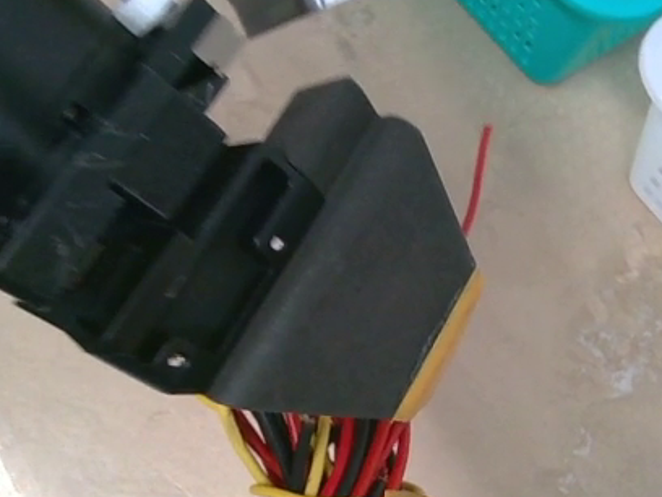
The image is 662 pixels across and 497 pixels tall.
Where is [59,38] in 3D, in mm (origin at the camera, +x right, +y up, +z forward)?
(-49, 38, 122)

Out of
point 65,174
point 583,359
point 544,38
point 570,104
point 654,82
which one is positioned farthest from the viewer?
point 570,104

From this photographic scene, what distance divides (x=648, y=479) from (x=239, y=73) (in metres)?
0.33

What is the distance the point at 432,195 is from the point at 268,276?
3.5 cm

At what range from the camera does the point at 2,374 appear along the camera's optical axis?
0.33 metres

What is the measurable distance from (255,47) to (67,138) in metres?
0.31

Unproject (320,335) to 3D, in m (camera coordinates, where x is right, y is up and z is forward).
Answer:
(-0.002, -0.015, 0.112)

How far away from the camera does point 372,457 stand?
0.451ft

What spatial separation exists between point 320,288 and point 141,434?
0.786 ft

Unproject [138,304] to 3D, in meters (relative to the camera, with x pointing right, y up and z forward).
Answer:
(-0.031, -0.009, 0.105)

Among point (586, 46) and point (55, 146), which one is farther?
point (586, 46)

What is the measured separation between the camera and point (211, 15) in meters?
0.12

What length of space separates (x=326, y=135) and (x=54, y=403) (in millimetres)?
265

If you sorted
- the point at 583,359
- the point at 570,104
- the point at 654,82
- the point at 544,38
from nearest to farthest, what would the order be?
the point at 654,82, the point at 583,359, the point at 544,38, the point at 570,104

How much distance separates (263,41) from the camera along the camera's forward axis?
41.8 centimetres

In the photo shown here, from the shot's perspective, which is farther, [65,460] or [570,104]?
[570,104]

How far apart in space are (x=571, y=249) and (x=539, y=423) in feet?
0.34

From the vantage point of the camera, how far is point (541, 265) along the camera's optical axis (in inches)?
14.19

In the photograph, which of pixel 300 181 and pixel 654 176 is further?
pixel 654 176

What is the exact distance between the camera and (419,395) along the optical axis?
0.426 ft

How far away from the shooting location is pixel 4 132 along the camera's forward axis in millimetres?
117

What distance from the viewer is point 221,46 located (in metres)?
0.12

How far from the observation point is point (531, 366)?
336 millimetres
